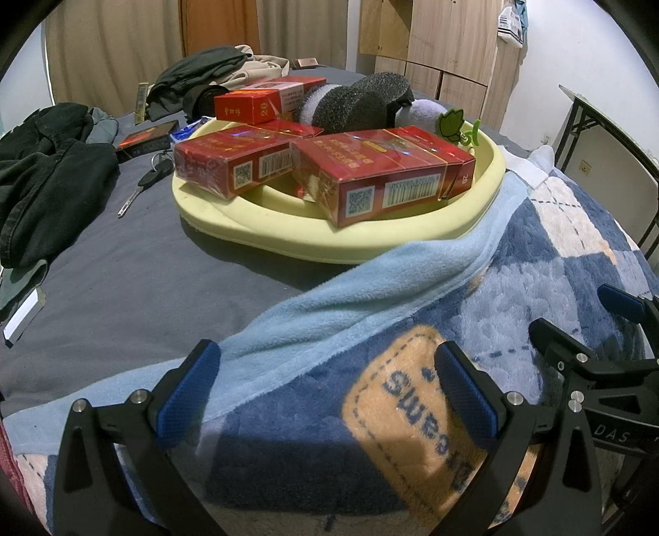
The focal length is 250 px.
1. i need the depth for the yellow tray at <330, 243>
Looks like 10.5cm.
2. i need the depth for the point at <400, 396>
Looks like 9.1cm.
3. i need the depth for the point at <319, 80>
Looks like 16.5cm.
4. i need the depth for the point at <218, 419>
Looks like 8.4cm.
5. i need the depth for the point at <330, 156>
Looks like 10.4cm.
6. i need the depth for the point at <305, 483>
Looks like 6.9cm.
